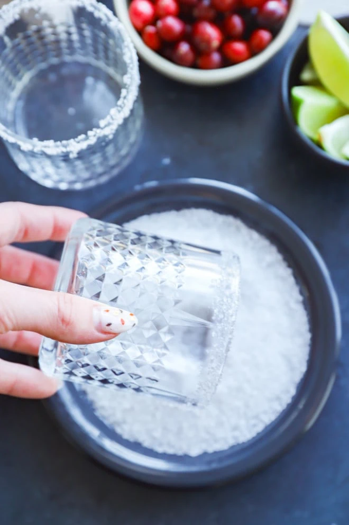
Prompt: Is the breadth of the cranberry @ (207,36) smaller than 3 cm?
Response: yes

Prompt: Does the dark gray bowl @ (306,390) fit in 30 cm of space side to side?
Response: yes

Prompt: Is the salted rim glass @ (159,305)'s width under 20 cm?
Response: yes

Prompt: Test: the bowl of salt @ (254,361) width greater than 32 cm?
Response: no

